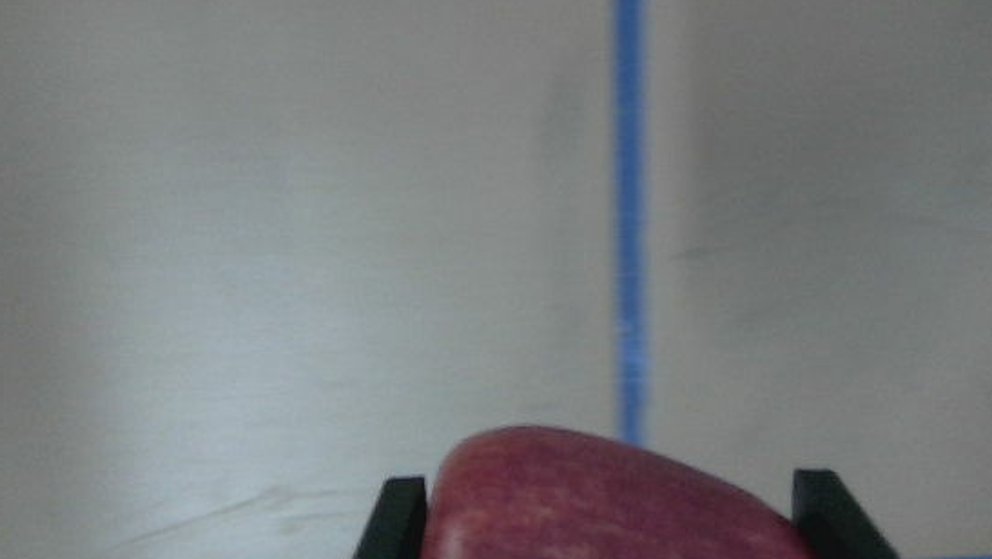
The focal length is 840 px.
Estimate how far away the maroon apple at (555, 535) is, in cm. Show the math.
True size ≈ 6.3 cm
Endpoints: (425, 535), (798, 535)
Size in pixels = 798 - 425 = 373 px
Depth = focal length × true size / size in pixels = 840 × 6.3 / 373 = 14.2 cm
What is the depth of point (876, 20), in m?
0.27
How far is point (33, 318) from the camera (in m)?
0.29
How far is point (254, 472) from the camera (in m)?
0.30
